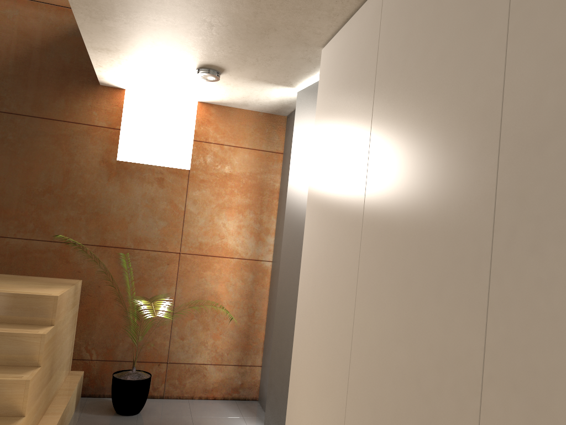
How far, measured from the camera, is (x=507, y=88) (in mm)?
1227

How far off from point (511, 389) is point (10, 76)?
13.5 feet

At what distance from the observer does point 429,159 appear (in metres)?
1.54

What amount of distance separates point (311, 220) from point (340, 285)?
1.92 ft

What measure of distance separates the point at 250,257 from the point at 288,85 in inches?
60.8

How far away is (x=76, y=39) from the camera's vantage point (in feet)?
13.1

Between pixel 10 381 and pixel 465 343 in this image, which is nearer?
pixel 465 343

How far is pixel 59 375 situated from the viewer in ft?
11.1

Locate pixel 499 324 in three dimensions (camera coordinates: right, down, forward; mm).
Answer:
(511, 264, 1156)

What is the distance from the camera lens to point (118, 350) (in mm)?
3998

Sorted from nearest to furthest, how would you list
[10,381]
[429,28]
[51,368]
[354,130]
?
[429,28], [354,130], [10,381], [51,368]

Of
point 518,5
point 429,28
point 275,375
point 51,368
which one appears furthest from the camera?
point 275,375

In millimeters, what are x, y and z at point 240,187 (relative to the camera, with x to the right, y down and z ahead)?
(-376, -221, 4302)

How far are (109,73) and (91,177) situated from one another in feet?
2.80

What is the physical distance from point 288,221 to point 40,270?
203 cm

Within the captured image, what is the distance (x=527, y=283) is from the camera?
1086 millimetres

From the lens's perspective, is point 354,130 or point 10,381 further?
point 10,381

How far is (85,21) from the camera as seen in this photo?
2802mm

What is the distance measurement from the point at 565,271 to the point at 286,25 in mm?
2032

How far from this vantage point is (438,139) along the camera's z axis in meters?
1.51

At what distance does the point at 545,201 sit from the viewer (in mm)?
1063

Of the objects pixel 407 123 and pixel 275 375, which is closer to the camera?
pixel 407 123

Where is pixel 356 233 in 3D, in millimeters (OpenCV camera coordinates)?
(305, 89, 2043)
